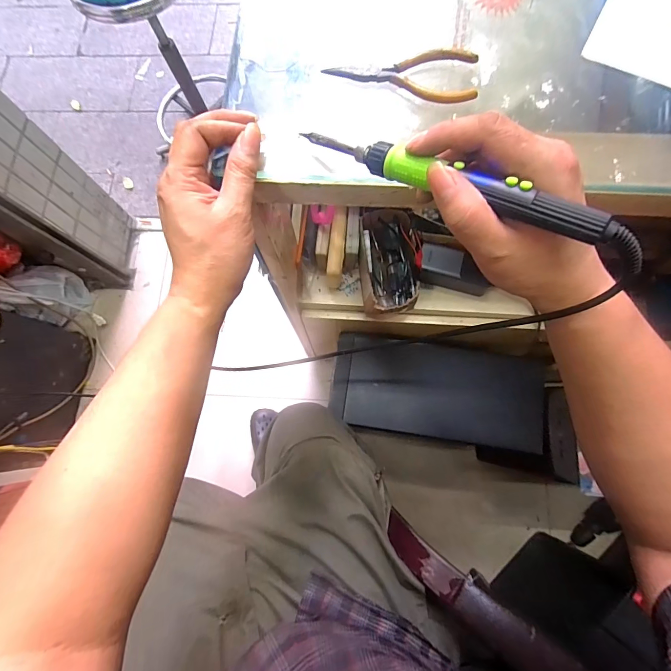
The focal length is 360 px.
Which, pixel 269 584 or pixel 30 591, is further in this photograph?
pixel 269 584

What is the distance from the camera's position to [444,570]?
1.343 feet

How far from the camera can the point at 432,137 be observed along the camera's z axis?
0.704 feet

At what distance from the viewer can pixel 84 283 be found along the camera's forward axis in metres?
1.210

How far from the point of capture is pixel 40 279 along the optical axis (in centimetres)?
107.9

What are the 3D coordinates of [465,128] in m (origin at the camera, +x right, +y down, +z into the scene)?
(0.074, -0.118, 0.204)

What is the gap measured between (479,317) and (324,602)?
1.571ft

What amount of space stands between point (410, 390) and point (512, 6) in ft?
1.957

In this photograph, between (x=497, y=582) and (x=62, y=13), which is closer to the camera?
(x=497, y=582)

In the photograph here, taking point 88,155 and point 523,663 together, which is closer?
point 523,663

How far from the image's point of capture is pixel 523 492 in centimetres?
108.0

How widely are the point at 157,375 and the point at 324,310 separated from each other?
415 millimetres

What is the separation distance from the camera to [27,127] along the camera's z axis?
33.78 inches

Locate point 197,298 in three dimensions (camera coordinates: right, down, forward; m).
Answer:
(-0.103, -0.028, 0.266)

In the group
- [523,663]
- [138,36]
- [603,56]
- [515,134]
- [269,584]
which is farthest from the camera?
[138,36]

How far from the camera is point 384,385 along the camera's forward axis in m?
0.734

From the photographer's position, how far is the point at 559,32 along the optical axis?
0.425 metres

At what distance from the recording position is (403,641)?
40.4 centimetres

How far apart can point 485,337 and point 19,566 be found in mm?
696

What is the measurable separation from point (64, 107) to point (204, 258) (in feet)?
6.861

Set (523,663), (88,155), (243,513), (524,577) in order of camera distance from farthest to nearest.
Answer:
1. (88,155)
2. (524,577)
3. (243,513)
4. (523,663)

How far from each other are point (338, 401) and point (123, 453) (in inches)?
19.28

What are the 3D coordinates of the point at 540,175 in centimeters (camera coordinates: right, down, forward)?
(11.4, -8.9, 19.9)
